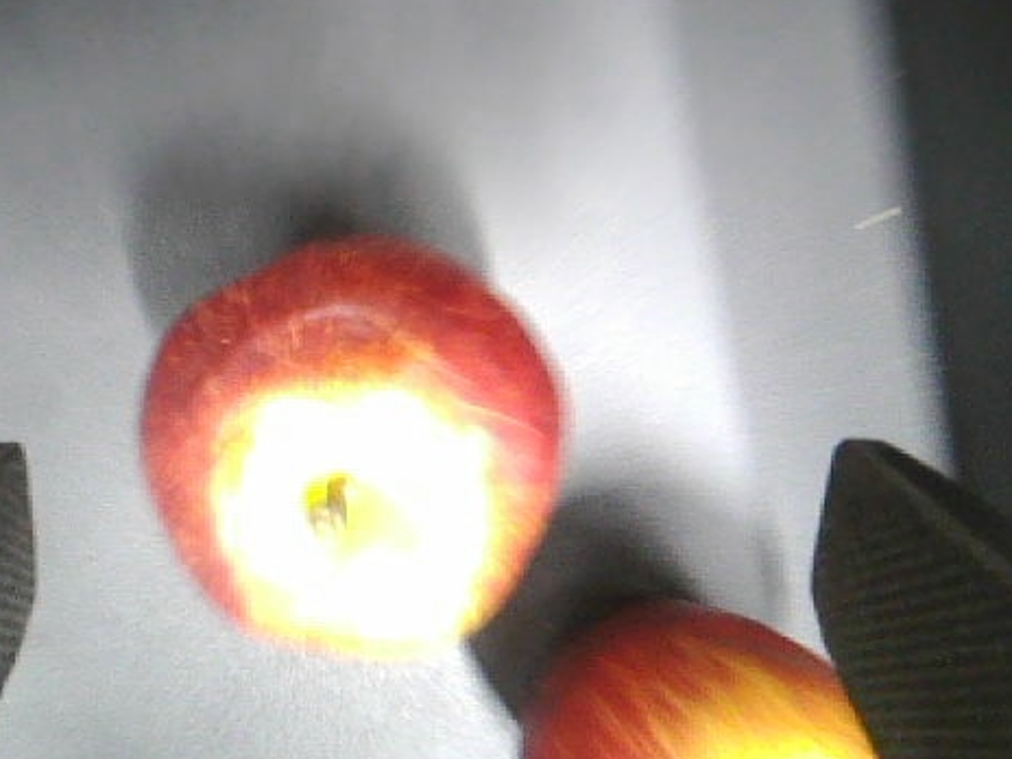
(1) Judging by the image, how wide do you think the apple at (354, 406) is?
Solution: 2.5 inches.
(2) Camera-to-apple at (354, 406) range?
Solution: 6.1 inches.
